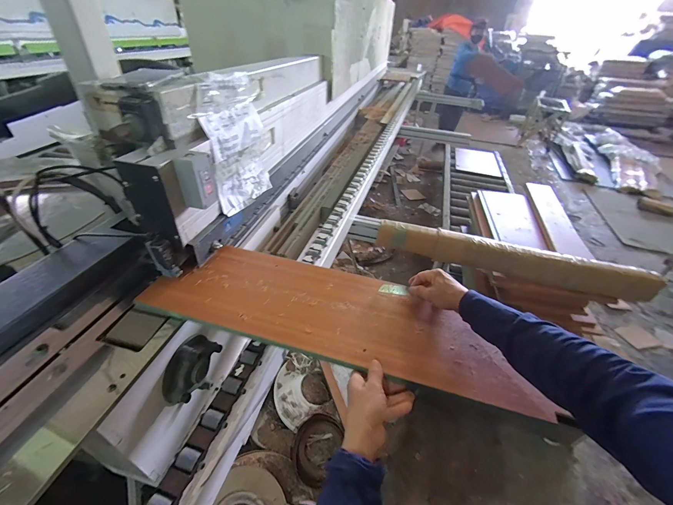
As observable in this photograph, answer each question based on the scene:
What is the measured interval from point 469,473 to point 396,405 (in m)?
0.973

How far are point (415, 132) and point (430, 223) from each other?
2.223 feet

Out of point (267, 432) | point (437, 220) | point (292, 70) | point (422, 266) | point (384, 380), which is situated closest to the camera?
point (384, 380)

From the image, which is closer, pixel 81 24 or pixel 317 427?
pixel 81 24

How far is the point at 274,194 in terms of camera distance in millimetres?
909

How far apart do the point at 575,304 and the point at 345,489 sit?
1.151 m

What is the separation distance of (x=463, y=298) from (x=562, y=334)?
132 mm

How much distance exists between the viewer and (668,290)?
1787 millimetres

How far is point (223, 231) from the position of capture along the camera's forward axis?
64.5 centimetres

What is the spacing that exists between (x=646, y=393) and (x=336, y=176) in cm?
99.5

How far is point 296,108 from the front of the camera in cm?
95.9

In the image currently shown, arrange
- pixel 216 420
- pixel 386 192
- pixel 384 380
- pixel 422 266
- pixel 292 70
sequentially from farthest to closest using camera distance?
pixel 386 192, pixel 422 266, pixel 292 70, pixel 384 380, pixel 216 420

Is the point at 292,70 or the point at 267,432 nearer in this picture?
the point at 292,70

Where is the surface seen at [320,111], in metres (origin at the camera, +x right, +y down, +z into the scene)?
(-0.064, -0.583, 1.194)

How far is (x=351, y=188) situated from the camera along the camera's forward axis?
3.169ft

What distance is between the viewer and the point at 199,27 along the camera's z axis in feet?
3.948

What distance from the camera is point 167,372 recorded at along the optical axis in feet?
1.723

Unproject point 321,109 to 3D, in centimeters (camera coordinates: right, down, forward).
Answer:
(-6.2, -59.3, 120.0)

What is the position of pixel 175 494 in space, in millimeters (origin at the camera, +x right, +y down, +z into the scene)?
(-189, 284, 338)

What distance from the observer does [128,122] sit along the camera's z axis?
1.480 feet

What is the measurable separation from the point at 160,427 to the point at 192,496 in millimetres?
246

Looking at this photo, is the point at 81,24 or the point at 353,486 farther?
the point at 81,24

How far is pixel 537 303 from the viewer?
3.570 ft
